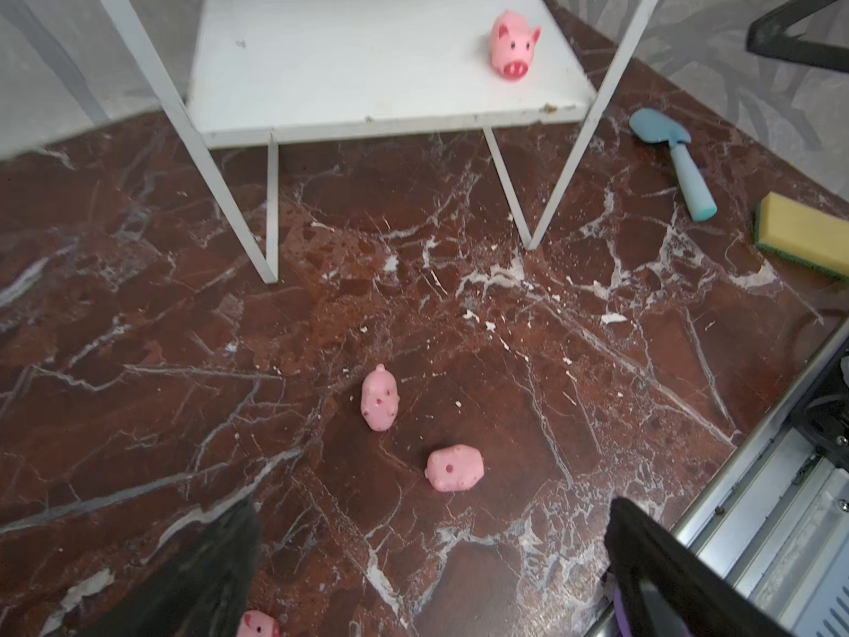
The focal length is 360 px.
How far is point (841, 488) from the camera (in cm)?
31.4
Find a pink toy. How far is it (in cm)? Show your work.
Pixel: (514, 41)
Edges: (490, 38), (533, 52)
Apparent span = √((533 - 490)² + (52 - 38)²) = 45 px
Actual span ≈ 3.3 cm
Depth = focal length · actual span / apparent span = 360 · 3.3 / 45 = 26.4 cm
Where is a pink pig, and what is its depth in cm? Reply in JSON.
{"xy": [379, 396], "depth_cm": 29.3}
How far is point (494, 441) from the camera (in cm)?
31.7
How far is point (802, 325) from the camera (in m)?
0.390
